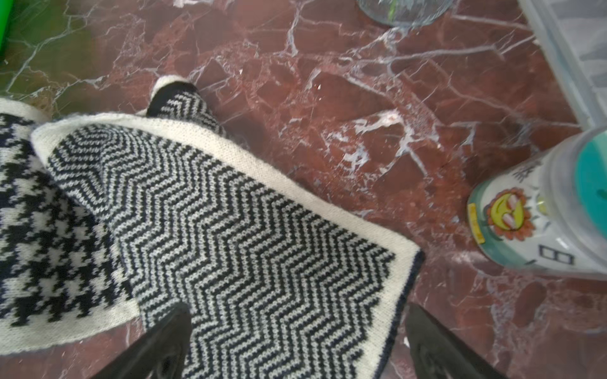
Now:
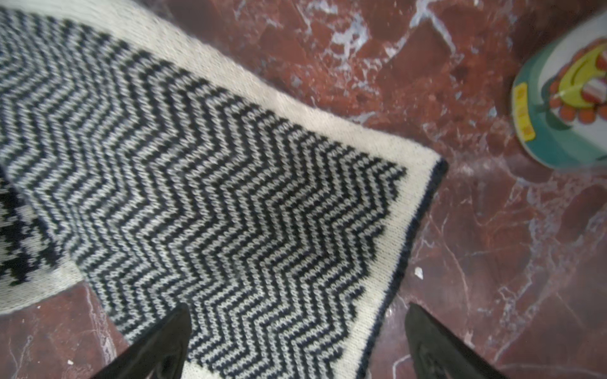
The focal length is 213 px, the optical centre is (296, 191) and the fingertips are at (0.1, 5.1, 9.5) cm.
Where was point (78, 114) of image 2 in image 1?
[174, 196]
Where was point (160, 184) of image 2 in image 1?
[220, 250]
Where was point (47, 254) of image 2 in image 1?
[107, 293]
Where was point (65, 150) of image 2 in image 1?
[159, 218]
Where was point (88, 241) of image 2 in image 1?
[155, 286]
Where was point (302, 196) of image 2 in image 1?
[317, 267]
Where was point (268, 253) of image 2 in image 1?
[287, 311]
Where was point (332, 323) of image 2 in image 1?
out of view
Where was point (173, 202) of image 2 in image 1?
[226, 263]
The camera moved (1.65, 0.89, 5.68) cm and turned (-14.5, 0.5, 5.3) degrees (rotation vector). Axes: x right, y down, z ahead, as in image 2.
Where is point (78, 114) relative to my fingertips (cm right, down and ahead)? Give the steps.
In image 1: (174, 196)
Lens distortion: small
With the camera's turn undone = (174, 196) rotated by (14.5, -0.5, -5.3) degrees = (168, 153)
Shift in x = 168 - 78 = 90 px
Pixels from centre = 168 - 296 = -128 px
Depth = (focal length × move right - pixels from centre × move ahead) / shift = (213 × 1.65 - (-128) × 5.68) / 90 = (351.45 - (-727.04)) / 90 = 1078.49 / 90 = 12.0 cm
Right of the camera ≈ -12.3 cm
Down from the camera ≈ -4.1 cm
Offset = (right, down, depth) - fingertips = (-12.3, -4.1, 12.0) - (0.1, 5.1, 9.5) = (-12.4, -9.2, 2.5) cm
Between the fingers? no
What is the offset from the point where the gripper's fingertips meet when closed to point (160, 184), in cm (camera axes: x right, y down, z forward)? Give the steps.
In image 1: (220, 250)
Lens distortion: small
With the camera's turn undone = (220, 250) rotated by (14.5, -0.5, -5.3) degrees = (224, 201)
Shift in x = 224 - 160 = 64 px
Pixels from centre = 224 - 296 = -72 px
Depth = (focal length × move right - pixels from centre × move ahead) / shift = (213 × 1.65 - (-72) × 5.68) / 64 = (351.45 - (-408.96)) / 64 = 760.41 / 64 = 11.9 cm
Right of the camera = (x - centre x) × depth / focal length = (160 - 296) × 11.9 / 213 = -7.6 cm
Down from the camera = (y - centre y) × depth / focal length = (184 - 191) × 11.9 / 213 = -0.4 cm
Offset = (right, down, depth) - fingertips = (-7.6, -0.4, 11.9) - (0.1, 5.1, 9.5) = (-7.7, -5.5, 2.4) cm
Between the fingers? no
